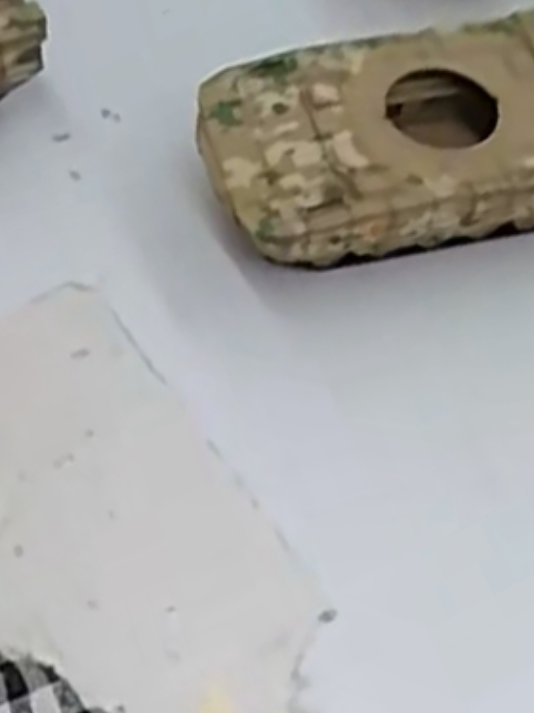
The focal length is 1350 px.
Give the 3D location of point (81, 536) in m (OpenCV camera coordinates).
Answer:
(-0.035, 0.033, 0.256)

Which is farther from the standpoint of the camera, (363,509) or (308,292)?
(308,292)

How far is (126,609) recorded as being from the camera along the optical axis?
0.815 ft

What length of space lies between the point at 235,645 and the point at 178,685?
1.2cm

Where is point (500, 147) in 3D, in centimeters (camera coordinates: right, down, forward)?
(4.9, -4.4, 28.5)

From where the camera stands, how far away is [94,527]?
0.842 feet

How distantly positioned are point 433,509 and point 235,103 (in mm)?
96

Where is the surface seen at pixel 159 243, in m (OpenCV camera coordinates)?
(-0.024, -0.025, 0.294)

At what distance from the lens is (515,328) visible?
28.6 cm

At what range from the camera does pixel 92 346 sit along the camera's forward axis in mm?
278

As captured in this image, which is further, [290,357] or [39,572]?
[290,357]

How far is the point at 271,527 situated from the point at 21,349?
6.3 cm

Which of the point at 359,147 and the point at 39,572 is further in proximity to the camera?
the point at 359,147

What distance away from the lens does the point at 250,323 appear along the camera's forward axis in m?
0.28

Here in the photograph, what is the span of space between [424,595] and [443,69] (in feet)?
0.39

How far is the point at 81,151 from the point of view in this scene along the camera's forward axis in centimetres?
30.8

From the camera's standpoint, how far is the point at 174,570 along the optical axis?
0.833 feet

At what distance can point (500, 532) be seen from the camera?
260 millimetres

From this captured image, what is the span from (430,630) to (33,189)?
128mm

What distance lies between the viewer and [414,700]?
0.799 ft

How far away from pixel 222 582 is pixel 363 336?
6.1cm
